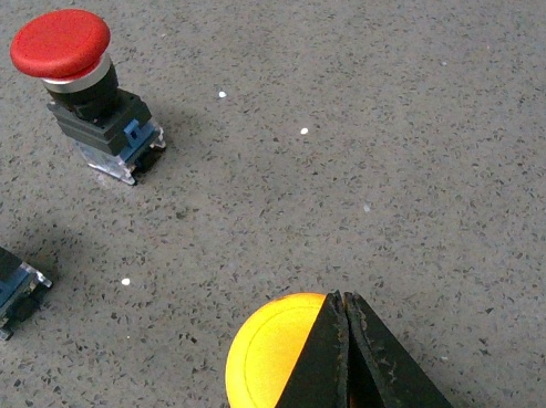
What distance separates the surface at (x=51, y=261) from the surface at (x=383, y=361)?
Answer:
18.3 centimeters
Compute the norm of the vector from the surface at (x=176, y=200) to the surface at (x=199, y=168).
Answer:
2.2 centimeters
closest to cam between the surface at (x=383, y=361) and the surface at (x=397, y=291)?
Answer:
the surface at (x=383, y=361)
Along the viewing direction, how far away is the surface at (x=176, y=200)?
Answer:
22.7 centimeters
